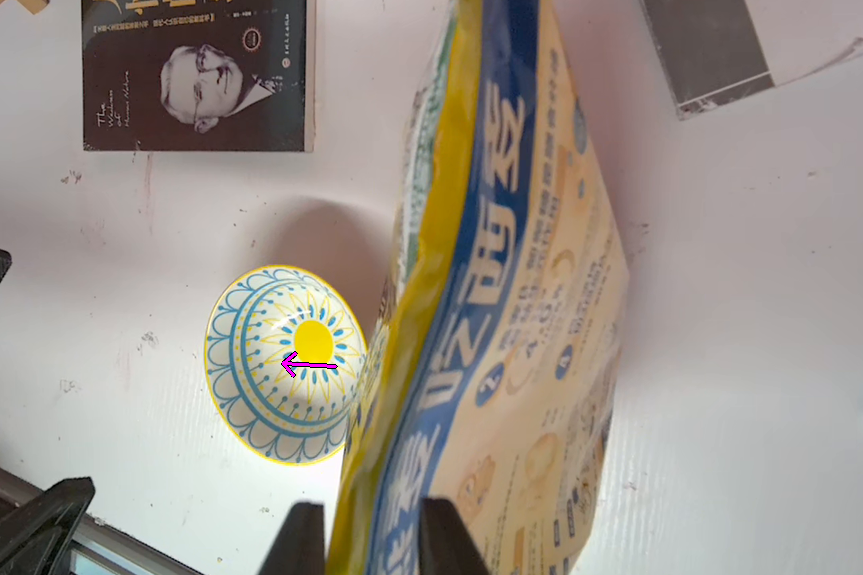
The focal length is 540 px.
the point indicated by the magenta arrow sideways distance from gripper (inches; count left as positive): +2.4
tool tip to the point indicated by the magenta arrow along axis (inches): 9.7
